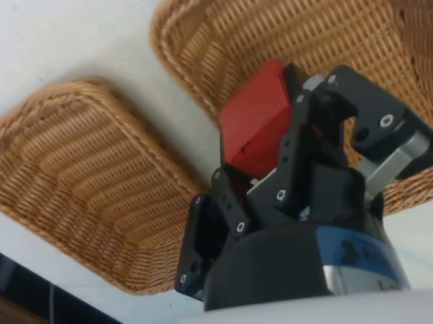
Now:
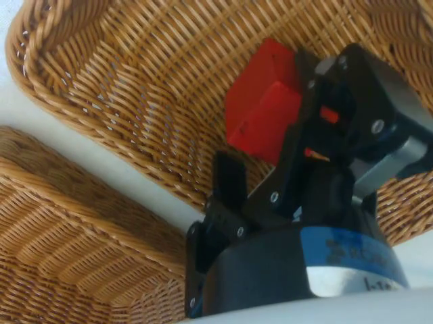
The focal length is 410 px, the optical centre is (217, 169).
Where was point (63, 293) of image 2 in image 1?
[103, 228]
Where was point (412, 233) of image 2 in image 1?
[403, 206]
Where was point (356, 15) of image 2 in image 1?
[391, 31]
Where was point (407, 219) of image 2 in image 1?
[401, 194]
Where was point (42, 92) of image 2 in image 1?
[166, 51]
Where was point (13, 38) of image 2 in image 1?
[161, 10]
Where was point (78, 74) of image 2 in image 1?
[187, 44]
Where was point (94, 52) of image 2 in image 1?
[197, 30]
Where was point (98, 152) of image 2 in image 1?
[167, 109]
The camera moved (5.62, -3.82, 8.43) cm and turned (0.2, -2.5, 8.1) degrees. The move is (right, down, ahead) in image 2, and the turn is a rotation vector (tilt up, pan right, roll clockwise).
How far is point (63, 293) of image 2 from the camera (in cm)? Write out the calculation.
In image 1: (103, 228)
Lens distortion: small
With the camera's turn undone = (103, 228) rotated by (-0.2, 2.5, -8.1) degrees = (131, 243)
Disparity in x = 131 - 63 = 68 px
Pixels from centre = 131 - 217 = -86 px
Depth = (focal length * move right - pixels from centre * move ahead) / disparity = (410 * 5.62 - (-86) * 8.43) / 68 = (2304.2 - (-724.98)) / 68 = 3029.18 / 68 = 44.5 cm
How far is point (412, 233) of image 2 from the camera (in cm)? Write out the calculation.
In image 1: (403, 206)
Lens distortion: small
With the camera's turn undone = (403, 206) rotated by (-0.2, 2.5, -8.1) degrees = (429, 180)
Disparity in y = 180 - 233 = -53 px
Pixels from centre = 180 - 169 = 11 px
Depth = (focal length * move down - pixels from centre * move ahead) / disparity = (410 * (-3.82) - 11 * 8.43) / (-53) = (-1566.2 - 92.73) / (-53) = -1658.93 / (-53) = 31.3 cm
